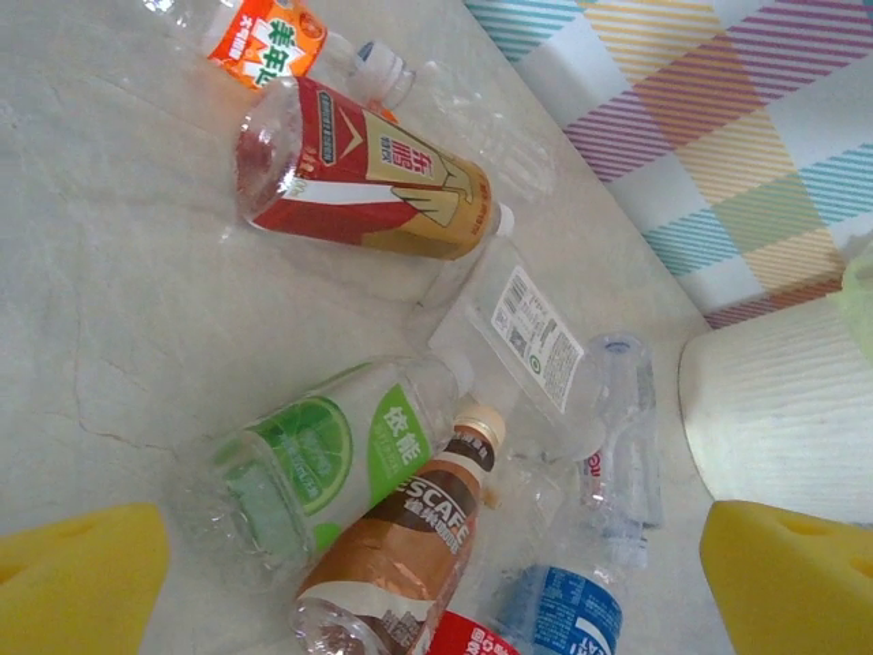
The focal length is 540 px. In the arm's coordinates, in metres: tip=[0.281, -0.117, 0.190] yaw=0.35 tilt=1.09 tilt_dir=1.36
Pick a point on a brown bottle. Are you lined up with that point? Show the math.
Brown bottle: at (374, 599)
Where the gripper would land if lowered straight down: (115, 543)
Error right in the image ~ 0.078 m
Error up in the image ~ -0.020 m
Image right, in the arm's axes = (cos(yaw), sin(yaw)) = (cos(0.35), sin(0.35)) = (0.939, 0.343)
Image up, in the arm's axes = (-sin(yaw), cos(yaw)) = (-0.343, 0.939)
Move = error right * image right + error up * image up = 0.078 * (0.939, 0.343) + (-0.020) * (-0.343, 0.939) = (0.080, 0.008) m
New position = tip + move = (0.281, -0.117) + (0.080, 0.008) = (0.361, -0.109) m
Length of the move = sqrt(0.080**2 + 0.008**2) = 0.080 m
Lined up (within 0.02 m)? 0.080 >= 0.02, so no
